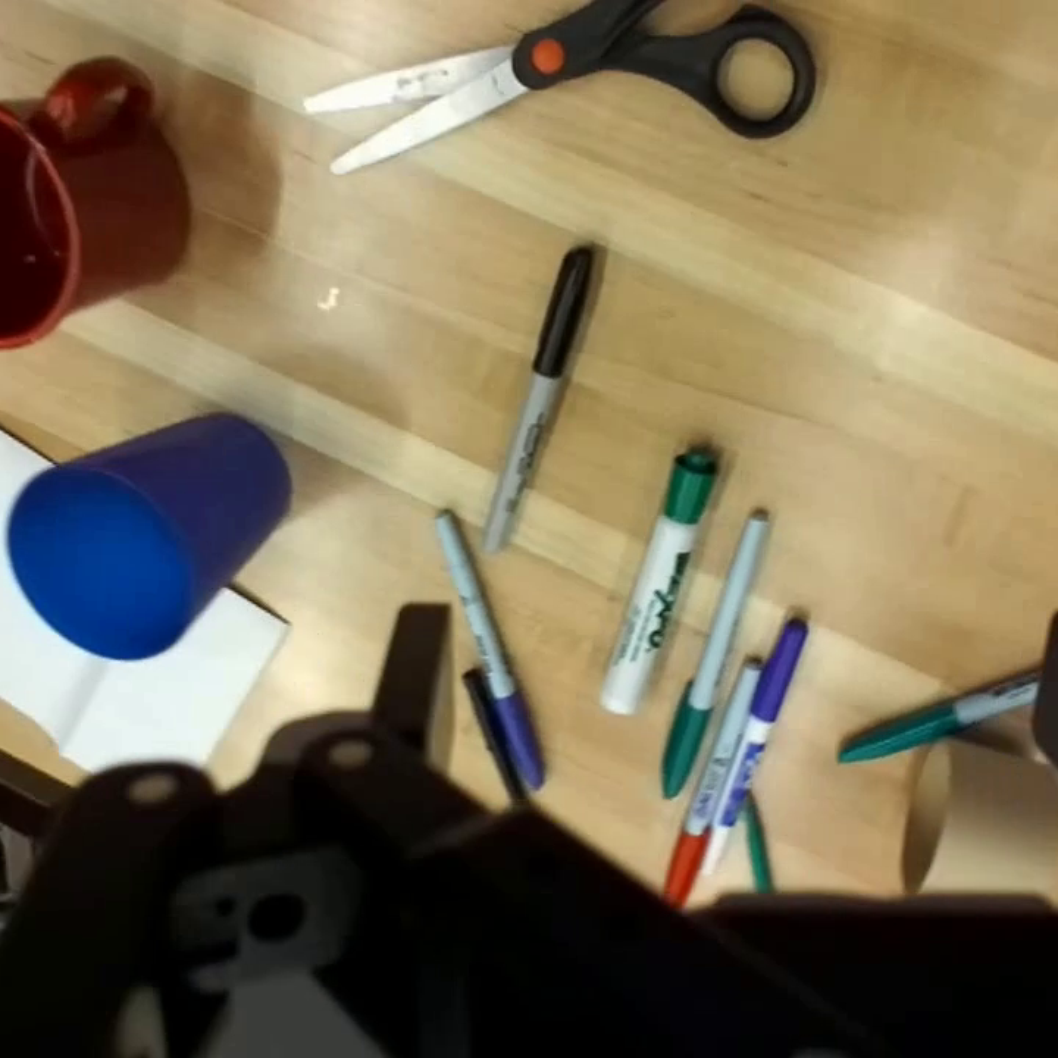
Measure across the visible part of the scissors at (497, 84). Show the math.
Physical size ≈ 18.8 cm
Opposite edges: (304, 101), (813, 58)
Size in pixels = √((813 − 304)² + (101 − 58)²) = 511 px
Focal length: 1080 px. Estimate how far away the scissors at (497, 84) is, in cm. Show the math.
Distance from the camera = focal length × physical size ÷ size in pixels = 1080 × 18.8 ÷ 511 = 39.7 cm
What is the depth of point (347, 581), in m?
0.493
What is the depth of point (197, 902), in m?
0.104
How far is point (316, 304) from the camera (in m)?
0.446
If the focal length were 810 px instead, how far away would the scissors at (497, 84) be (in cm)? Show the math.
Distance from the camera = focal length × physical size ÷ size in pixels = 810 × 18.8 ÷ 511 = 29.8 cm
